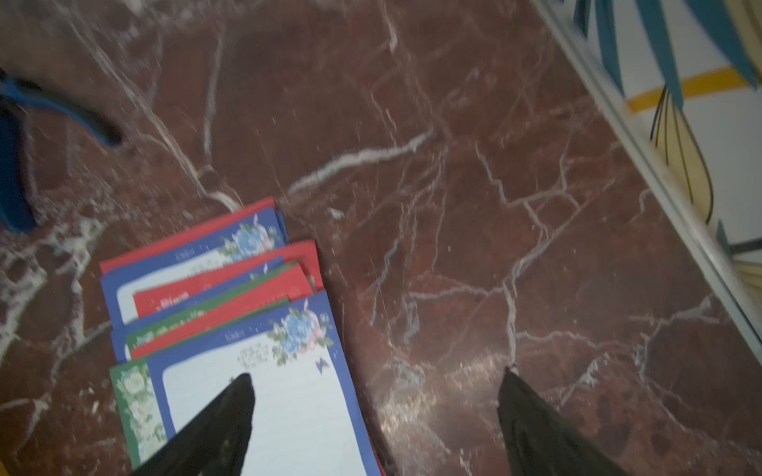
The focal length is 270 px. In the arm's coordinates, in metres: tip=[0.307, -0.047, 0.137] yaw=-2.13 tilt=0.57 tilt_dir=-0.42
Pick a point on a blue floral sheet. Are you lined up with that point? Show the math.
Blue floral sheet: pixel (255, 235)
Where the gripper would land: (388, 317)
Offset right in the image ≈ -0.115 m
Offset up in the image ≈ 0.061 m
Image right, in the arm's axes = (cos(yaw), sin(yaw)) = (cos(-2.13), sin(-2.13)) = (-0.531, -0.848)
Image up, in the arm's axes = (-sin(yaw), cos(yaw)) = (0.848, -0.531)
Move = offset right × image right + offset up × image up = -0.115 × (-0.531, -0.848) + 0.061 × (0.848, -0.531) = (0.113, 0.065) m
Target = tip + move = (0.307, -0.047) + (0.113, 0.065) = (0.420, 0.018) m
Length of the move = √(0.113² + 0.065²) = 0.130 m
Lined up (within 0.02 m)? 0.130 ≥ 0.02, so no
